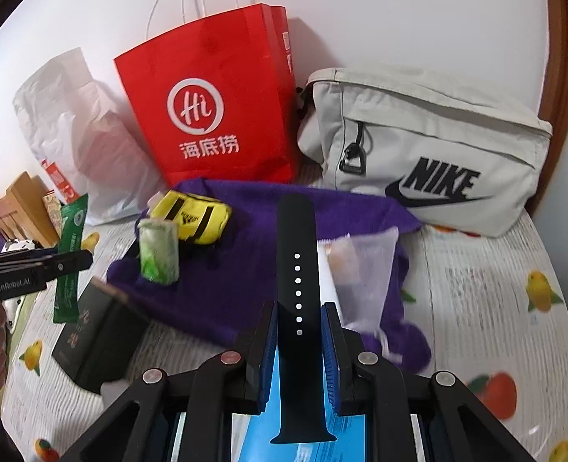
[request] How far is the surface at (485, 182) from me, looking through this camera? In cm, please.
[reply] The depth is 22.9 cm.
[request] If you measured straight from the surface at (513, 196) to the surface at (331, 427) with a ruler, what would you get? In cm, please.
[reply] I get 32.8 cm.
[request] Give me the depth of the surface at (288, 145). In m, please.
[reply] I'd say 0.341 m.
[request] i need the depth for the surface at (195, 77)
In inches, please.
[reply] Estimated at 10.5 in.
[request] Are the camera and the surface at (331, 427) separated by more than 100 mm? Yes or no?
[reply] yes
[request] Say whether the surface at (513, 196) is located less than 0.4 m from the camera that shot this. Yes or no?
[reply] yes
